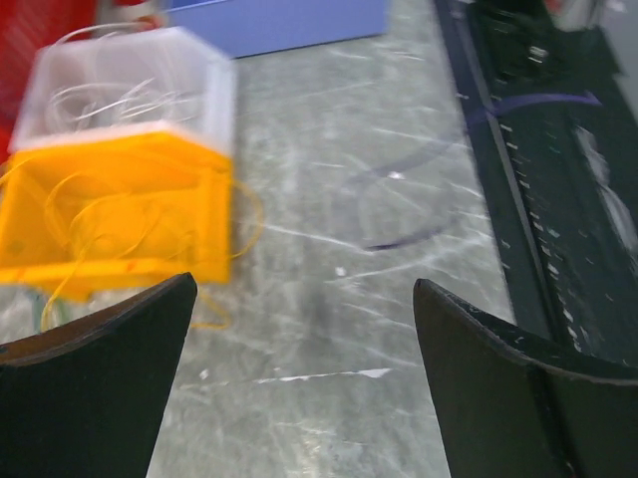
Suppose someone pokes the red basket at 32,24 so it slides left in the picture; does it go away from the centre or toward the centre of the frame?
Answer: away from the centre
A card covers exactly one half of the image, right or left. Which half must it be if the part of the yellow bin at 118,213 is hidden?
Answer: left
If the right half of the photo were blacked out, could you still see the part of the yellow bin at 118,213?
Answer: yes
